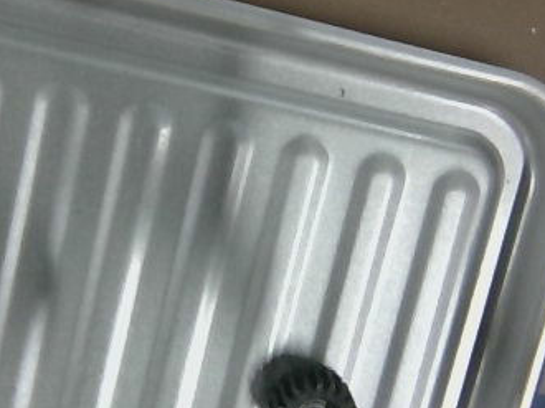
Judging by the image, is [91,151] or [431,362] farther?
[431,362]

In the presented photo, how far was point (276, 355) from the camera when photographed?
20.0 centimetres

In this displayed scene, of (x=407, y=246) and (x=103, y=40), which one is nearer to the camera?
(x=103, y=40)

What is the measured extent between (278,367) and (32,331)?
0.063 meters

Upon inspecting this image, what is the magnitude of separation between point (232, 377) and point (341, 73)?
0.269ft

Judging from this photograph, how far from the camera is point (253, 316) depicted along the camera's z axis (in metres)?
0.197

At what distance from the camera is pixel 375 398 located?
207 millimetres

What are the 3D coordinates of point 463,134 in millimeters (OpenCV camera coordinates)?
(48, -18, 198)

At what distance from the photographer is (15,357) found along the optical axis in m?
0.188

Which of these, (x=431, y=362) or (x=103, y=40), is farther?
(x=431, y=362)

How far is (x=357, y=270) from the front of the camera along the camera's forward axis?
0.654 feet

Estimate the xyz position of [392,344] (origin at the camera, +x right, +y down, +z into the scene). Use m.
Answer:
(0.031, 0.037, 0.205)

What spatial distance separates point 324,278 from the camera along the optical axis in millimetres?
198

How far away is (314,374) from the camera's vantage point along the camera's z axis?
0.195 metres

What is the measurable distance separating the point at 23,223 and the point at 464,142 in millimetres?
112

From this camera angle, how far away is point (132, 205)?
18.6cm

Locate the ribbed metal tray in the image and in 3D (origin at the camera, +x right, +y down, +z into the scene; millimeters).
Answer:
(189, 0), at (-19, -47, 176)

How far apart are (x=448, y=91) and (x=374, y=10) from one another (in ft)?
0.090
